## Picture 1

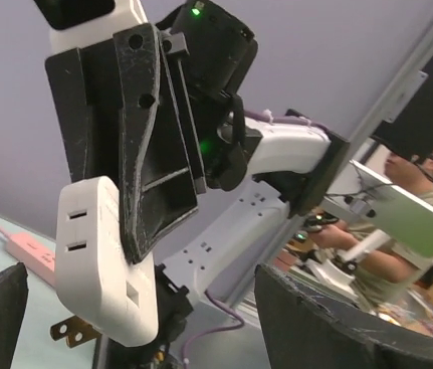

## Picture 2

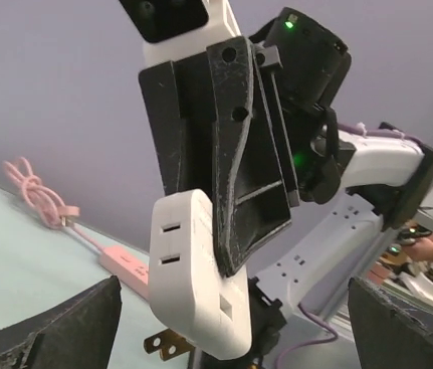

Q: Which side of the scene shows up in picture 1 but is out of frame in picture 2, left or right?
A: right
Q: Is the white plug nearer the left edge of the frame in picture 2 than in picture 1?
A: no
